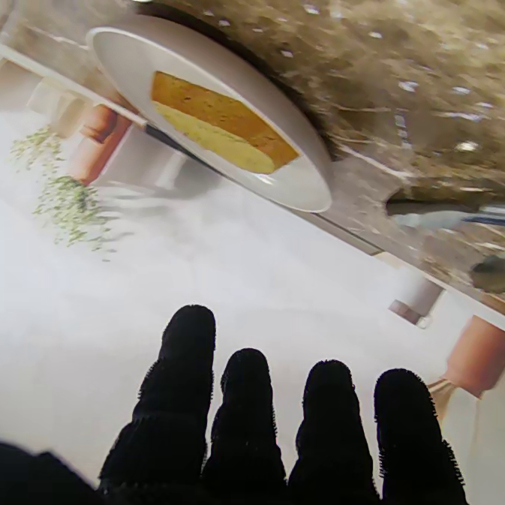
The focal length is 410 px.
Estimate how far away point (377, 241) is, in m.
0.542
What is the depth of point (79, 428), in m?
0.728
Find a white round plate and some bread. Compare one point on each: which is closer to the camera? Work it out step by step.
White round plate: pixel (194, 55), depth: about 25.7 cm
Bread: pixel (217, 122), depth: about 36.2 cm
Depths: 25.7 < 36.2
Answer: white round plate
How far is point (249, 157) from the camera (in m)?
0.383
